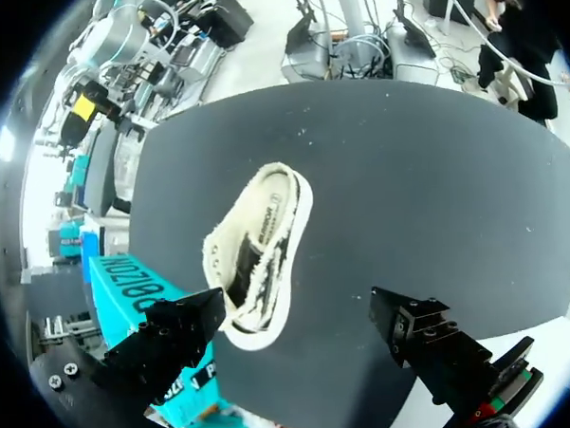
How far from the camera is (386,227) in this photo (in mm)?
220

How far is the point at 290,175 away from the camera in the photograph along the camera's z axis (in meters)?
0.226

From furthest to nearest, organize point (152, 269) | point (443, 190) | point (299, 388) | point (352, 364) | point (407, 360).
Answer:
point (152, 269) → point (299, 388) → point (352, 364) → point (443, 190) → point (407, 360)

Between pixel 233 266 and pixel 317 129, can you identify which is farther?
pixel 317 129

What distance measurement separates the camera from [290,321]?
261 mm

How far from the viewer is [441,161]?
19.3cm

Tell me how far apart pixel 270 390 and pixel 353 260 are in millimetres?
293

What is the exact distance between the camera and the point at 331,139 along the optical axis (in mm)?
257

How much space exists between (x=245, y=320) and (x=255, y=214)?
133 mm

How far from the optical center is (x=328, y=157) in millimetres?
257

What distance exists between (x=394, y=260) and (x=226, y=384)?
0.423 meters

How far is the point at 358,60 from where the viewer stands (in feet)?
2.558

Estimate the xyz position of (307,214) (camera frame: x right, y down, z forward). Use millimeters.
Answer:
(29, 1, 256)

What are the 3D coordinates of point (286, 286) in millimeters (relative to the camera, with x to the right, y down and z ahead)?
(2, 98, 260)

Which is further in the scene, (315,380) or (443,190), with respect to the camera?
(315,380)

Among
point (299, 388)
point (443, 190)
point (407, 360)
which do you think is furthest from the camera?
point (299, 388)

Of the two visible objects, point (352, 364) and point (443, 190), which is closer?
point (443, 190)

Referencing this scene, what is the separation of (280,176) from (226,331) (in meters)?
0.227

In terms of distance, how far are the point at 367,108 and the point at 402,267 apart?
218 mm

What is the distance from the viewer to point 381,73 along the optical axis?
2.548 feet

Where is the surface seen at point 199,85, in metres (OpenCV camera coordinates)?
(-0.819, -1.210, 1.486)

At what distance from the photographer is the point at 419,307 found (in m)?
0.065

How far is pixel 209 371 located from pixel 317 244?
0.360m
